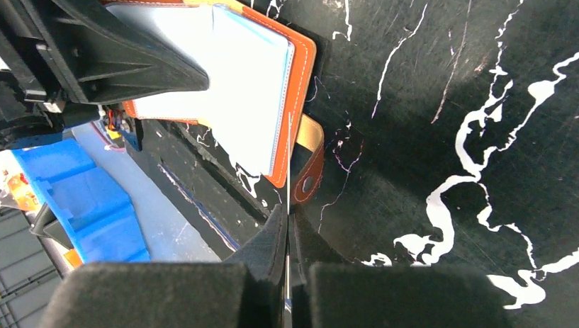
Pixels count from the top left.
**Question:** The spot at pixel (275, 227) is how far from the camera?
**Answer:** 10.8 cm from the camera.

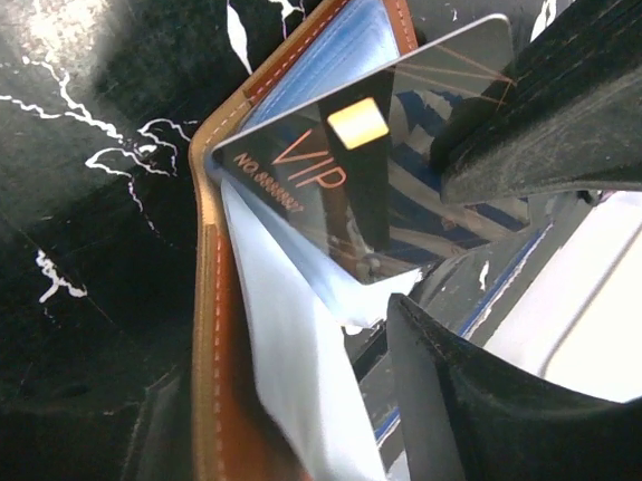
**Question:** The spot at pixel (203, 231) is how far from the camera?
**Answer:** 9.6 cm from the camera.

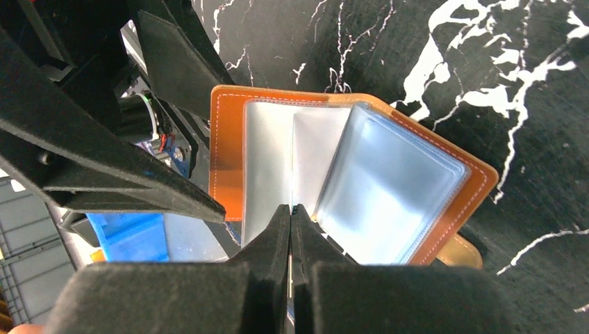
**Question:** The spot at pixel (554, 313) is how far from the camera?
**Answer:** 13.6 cm from the camera.

